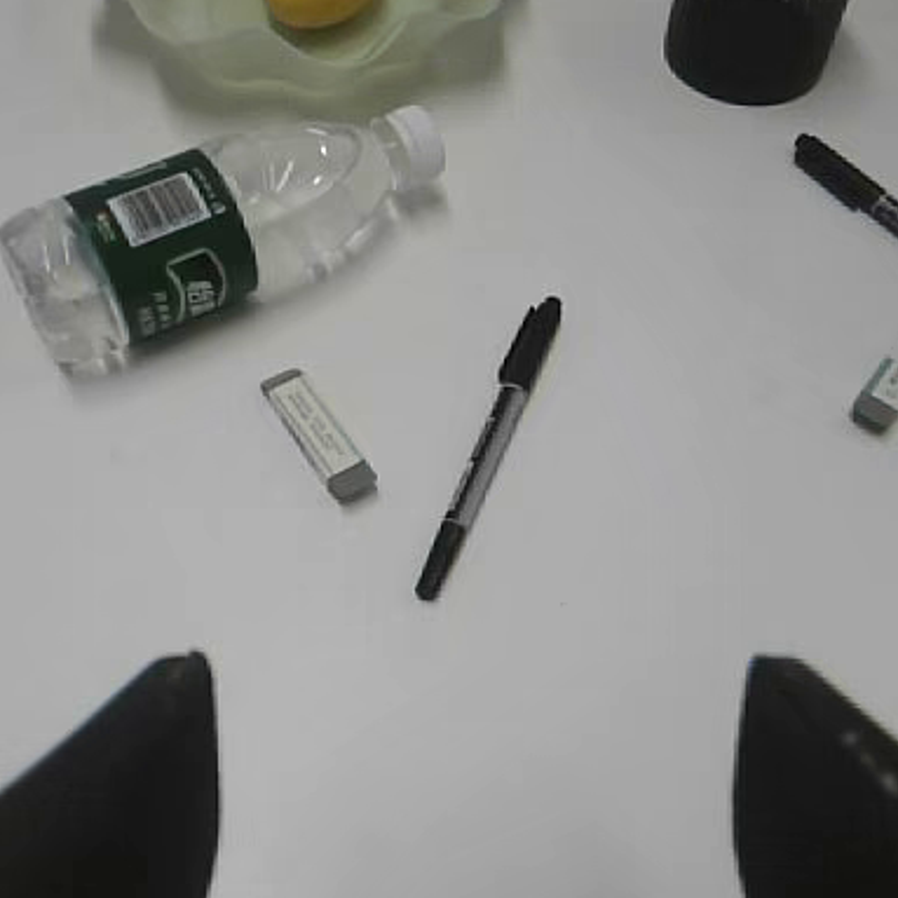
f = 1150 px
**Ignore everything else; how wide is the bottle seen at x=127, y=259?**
0.055 metres.

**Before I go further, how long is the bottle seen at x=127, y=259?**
0.173 metres.

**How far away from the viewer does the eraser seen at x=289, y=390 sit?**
0.427 metres.

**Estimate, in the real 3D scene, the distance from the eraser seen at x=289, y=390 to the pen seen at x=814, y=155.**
0.258 metres.

